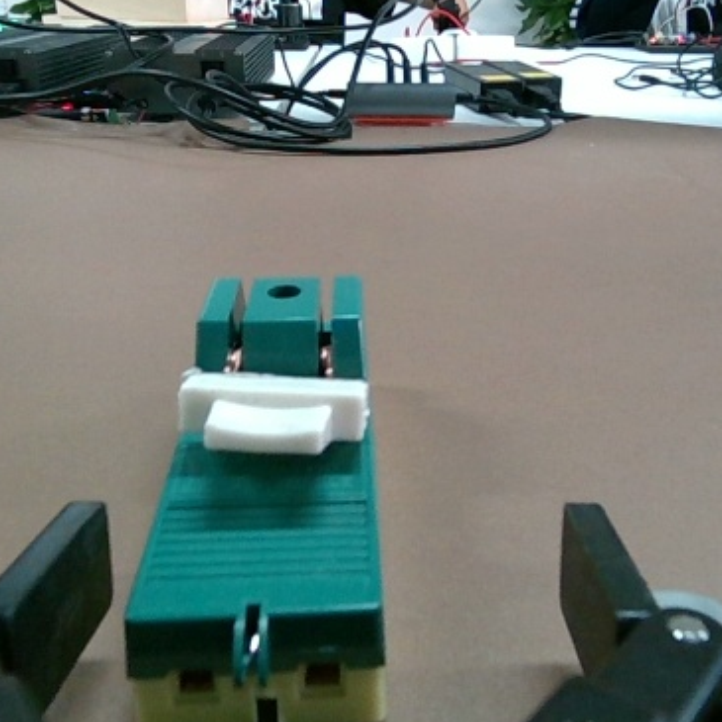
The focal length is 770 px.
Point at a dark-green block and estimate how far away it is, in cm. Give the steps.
Location: (266, 544)
Opposite edges: (159, 504), (378, 504)
Apparent span = 378 − 159 = 219 px
True span ≈ 4.3 cm
Depth = focal length × true span ÷ apparent span = 770 × 4.3 ÷ 219 = 15.1 cm
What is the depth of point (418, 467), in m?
0.210
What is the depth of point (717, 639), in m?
0.103
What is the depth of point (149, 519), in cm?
19.0
